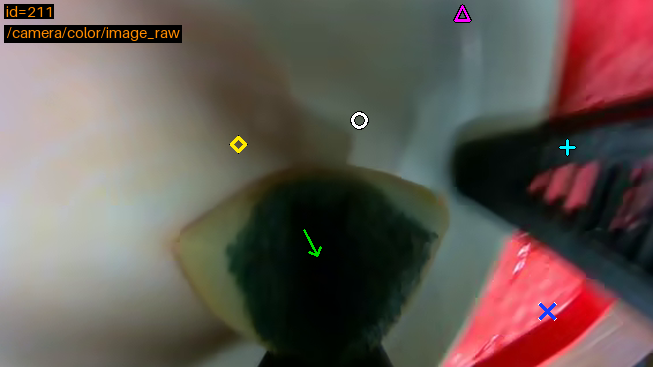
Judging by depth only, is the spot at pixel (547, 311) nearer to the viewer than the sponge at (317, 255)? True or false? False
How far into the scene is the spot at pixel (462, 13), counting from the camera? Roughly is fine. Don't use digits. Nine centimetres
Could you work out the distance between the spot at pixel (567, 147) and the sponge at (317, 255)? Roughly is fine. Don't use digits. Six centimetres
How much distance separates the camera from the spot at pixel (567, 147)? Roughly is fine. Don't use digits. Nine centimetres
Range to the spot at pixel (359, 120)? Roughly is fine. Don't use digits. Nine centimetres
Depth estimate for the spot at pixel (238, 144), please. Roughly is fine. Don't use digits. Eight centimetres
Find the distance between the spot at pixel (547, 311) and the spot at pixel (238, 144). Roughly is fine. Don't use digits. Twenty-two centimetres
